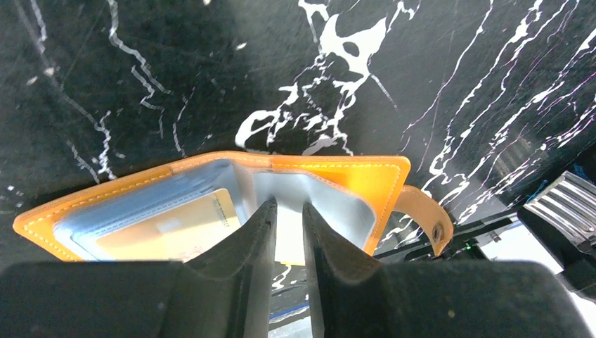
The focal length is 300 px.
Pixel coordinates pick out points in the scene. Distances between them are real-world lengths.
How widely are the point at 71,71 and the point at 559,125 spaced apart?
13.00 inches

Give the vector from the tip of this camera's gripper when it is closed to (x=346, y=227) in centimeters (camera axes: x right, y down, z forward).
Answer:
(2.9, 1.0, 0.1)

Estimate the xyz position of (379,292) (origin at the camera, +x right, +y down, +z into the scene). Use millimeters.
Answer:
(11, 15, 37)

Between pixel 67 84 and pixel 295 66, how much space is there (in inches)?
2.83

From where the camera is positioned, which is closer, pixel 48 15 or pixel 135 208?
pixel 48 15

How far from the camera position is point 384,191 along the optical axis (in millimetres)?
145

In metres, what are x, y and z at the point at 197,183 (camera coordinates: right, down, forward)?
(-0.039, 0.005, 0.126)

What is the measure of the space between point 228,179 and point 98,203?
51mm

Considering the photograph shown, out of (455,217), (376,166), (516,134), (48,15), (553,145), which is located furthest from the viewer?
(455,217)

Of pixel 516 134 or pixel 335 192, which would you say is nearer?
pixel 335 192

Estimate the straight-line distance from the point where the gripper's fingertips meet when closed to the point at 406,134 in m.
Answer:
0.082

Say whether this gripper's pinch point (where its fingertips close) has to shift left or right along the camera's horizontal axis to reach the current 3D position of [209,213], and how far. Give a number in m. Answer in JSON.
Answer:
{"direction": "left", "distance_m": 0.035}

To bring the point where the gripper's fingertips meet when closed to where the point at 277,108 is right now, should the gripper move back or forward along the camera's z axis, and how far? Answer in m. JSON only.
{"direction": "back", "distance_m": 0.026}

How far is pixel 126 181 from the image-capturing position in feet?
0.387

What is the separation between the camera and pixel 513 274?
33mm

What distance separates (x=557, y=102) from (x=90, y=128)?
0.286 m

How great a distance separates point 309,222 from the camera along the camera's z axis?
11.7 cm

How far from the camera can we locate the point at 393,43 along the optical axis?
4.74 inches

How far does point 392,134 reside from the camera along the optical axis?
0.168 m

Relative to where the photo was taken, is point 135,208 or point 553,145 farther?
point 553,145

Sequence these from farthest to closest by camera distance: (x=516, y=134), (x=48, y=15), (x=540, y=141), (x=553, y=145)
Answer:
1. (x=553, y=145)
2. (x=540, y=141)
3. (x=516, y=134)
4. (x=48, y=15)

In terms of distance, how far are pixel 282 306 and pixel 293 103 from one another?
287 millimetres

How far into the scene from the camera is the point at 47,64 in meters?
0.081

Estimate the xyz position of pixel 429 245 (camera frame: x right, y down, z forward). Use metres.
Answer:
(0.173, 0.093, 0.382)

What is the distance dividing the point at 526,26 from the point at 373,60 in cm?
8.3

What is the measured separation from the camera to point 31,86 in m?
0.084

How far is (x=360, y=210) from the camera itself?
0.148 meters
